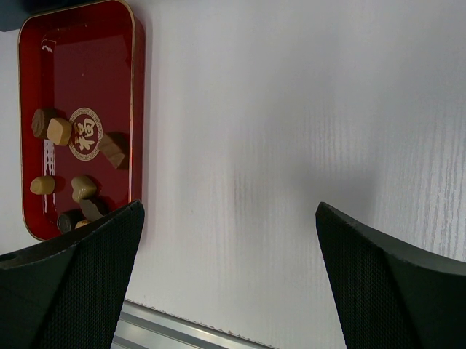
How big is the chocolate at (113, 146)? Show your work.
True span: about 3.3 cm
Edge pixels: (113, 132), (113, 166)
Span in pixels = 166 - 132 = 34 px
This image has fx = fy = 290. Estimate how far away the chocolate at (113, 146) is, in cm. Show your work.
Distance from the camera = focal length * true span / span in pixels = 290 * 3.3 / 34 = 28.1 cm
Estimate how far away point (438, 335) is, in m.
0.065
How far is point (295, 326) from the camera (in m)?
0.215
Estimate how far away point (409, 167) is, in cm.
17.5
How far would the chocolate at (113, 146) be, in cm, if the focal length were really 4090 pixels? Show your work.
Distance from the camera = focal length * true span / span in pixels = 4090 * 3.3 / 34 = 397.0 cm
